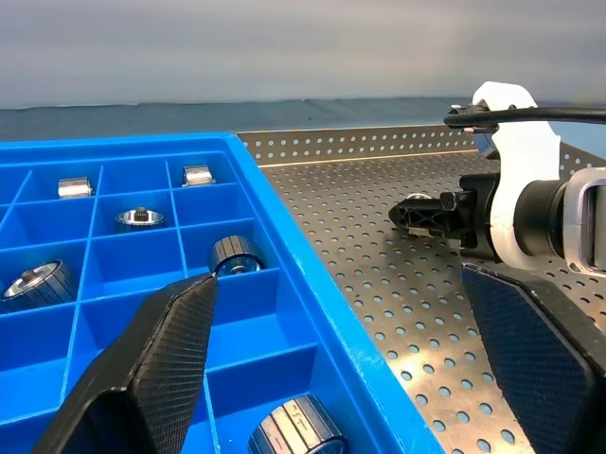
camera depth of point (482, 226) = 262 mm
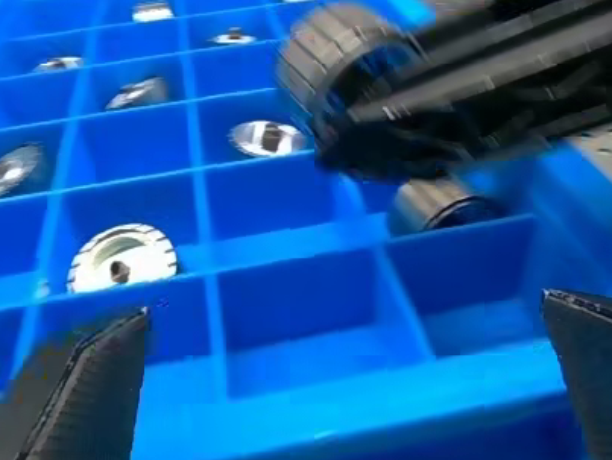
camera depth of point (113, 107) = 256 mm
